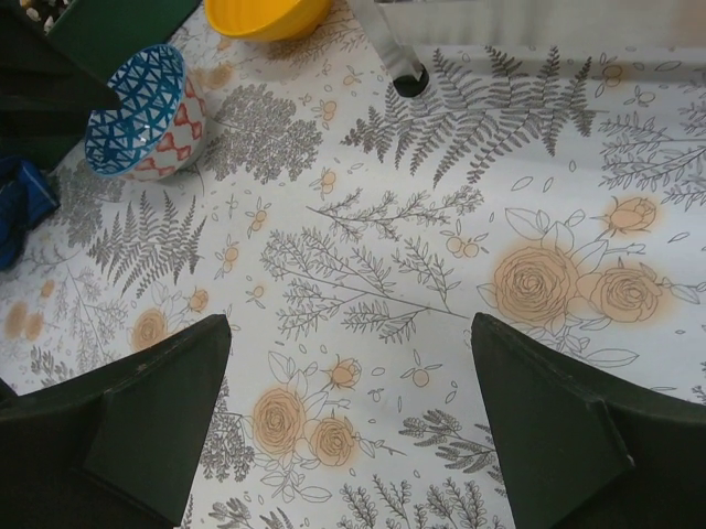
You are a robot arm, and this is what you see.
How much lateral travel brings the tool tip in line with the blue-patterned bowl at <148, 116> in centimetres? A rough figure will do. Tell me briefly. 19 centimetres left.
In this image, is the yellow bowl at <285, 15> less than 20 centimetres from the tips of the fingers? No
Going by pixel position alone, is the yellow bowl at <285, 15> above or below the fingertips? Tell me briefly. In the photo, the yellow bowl at <285, 15> is above the fingertips.
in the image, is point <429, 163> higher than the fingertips Yes.
